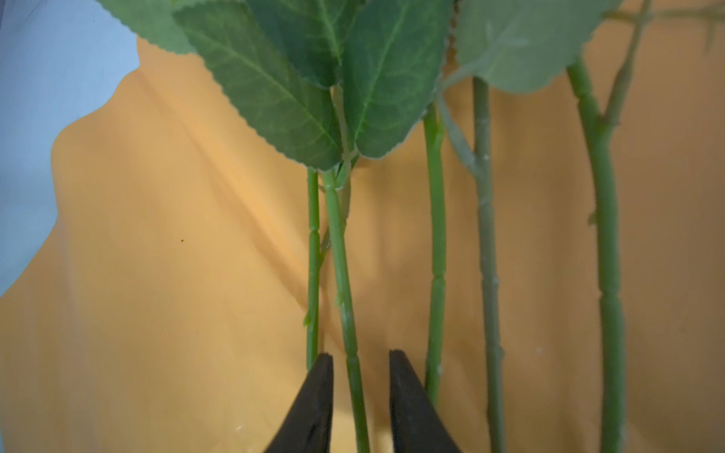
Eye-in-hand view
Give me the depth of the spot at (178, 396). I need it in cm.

Around 14.0 cm.

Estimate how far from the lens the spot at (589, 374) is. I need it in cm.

Depth: 8.2 cm.

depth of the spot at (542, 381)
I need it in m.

The spot at (542, 381) sits about 0.086 m away.

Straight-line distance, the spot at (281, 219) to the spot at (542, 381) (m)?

About 0.120 m, straight-line.

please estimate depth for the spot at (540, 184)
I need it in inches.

Approximately 3.6 in.

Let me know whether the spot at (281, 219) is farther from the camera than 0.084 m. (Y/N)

Y.

